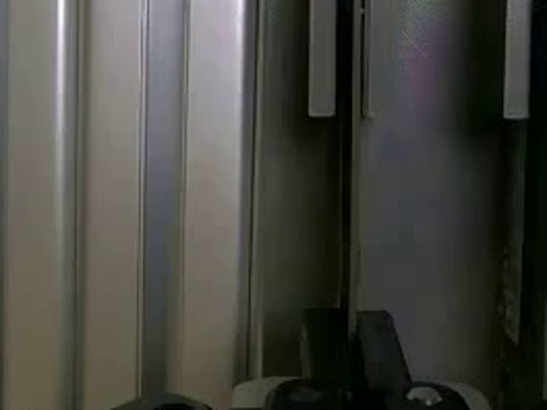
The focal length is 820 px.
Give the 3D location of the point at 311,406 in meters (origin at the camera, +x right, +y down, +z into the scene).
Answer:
(0.005, 0.026, 0.111)

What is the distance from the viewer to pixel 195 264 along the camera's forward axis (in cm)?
18.6

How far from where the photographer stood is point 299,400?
0.373 ft

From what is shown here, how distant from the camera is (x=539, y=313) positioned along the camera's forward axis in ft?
0.53

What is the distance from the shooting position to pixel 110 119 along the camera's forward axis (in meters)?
0.18

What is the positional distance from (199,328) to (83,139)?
0.05 metres

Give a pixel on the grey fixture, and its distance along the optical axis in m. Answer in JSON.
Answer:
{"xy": [436, 199], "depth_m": 0.175}

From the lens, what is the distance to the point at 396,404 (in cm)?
11.4

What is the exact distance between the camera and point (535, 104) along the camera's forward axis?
0.499 ft

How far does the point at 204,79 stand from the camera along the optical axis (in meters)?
0.18

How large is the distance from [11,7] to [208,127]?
0.168 ft

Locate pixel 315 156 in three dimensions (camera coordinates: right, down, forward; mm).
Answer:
(9, -11, 178)

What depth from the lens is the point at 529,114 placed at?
148 mm

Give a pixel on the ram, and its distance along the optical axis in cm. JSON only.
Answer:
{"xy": [353, 199], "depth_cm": 16.6}

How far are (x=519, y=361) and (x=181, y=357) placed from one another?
0.07 meters

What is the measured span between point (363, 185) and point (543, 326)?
45 millimetres
